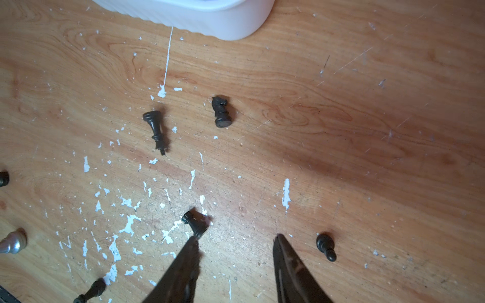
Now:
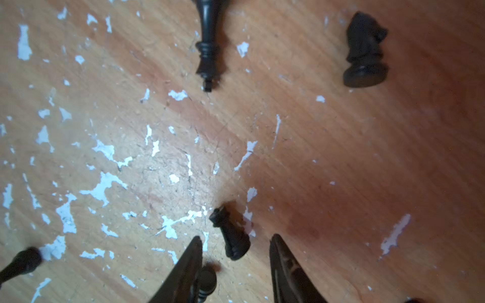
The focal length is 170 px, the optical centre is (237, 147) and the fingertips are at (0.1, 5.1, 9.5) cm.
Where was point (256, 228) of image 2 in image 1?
[211, 219]
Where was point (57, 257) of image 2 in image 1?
[113, 280]
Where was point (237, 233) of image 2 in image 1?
[200, 226]
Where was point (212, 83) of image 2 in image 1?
[164, 150]
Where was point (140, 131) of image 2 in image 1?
[141, 186]
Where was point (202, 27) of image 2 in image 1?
[152, 129]
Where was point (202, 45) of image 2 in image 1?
[154, 136]
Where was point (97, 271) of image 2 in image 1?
[135, 283]
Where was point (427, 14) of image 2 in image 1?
[243, 84]
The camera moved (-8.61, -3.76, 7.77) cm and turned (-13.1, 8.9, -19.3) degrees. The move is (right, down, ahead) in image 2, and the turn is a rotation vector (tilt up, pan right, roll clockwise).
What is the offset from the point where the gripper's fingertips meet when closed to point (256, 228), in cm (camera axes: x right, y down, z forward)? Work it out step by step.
Same point in image 1: (211, 219)
Lens distortion: small
With the camera's turn undone = (211, 219) rotated by (13.1, -8.9, 19.3) degrees = (170, 163)
Shift in x = 170 - 256 = -86 px
Pixels from centre = 170 - 237 = -67 px
Depth = (focal length * move right - pixels from centre * move ahead) / shift = (170 * (-8.61) - (-67) * 7.77) / (-86) = (-1463.7 - (-520.59)) / (-86) = -943.11 / (-86) = 11.0 cm
Right of the camera ~ 1.2 cm
Down from the camera ~ 4.8 cm
From the fingertips = (right, down, depth) - fingertips = (1.2, 4.8, 11.0) - (0.1, 5.1, 9.5) = (1.1, -0.3, 1.5) cm
If I closed now, would that point be between the fingertips? maybe
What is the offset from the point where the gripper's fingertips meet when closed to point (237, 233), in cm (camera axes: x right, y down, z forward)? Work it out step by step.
Same point in image 1: (200, 226)
Lens distortion: small
With the camera's turn undone = (200, 226) rotated by (13.1, -8.9, 19.3) degrees = (157, 166)
Shift in x = 157 - 237 = -80 px
Pixels from centre = 157 - 237 = -80 px
Depth = (focal length * move right - pixels from centre * move ahead) / shift = (170 * (-8.61) - (-80) * 7.77) / (-80) = (-1463.7 - (-621.6)) / (-80) = -842.1 / (-80) = 10.5 cm
Right of the camera ~ 0.0 cm
Down from the camera ~ 4.9 cm
From the fingertips = (right, down, depth) - fingertips = (0.0, 4.9, 10.5) - (0.1, 5.1, 9.5) = (-0.1, -0.2, 1.0) cm
If I closed now, would that point be between the fingertips? maybe
